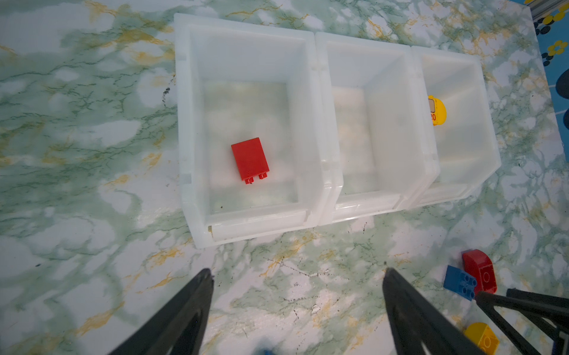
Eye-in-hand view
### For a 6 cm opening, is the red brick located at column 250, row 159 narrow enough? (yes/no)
Yes.

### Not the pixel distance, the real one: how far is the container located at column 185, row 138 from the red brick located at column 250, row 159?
Straight line: 0.079 m.

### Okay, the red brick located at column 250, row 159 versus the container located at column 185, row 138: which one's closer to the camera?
the container

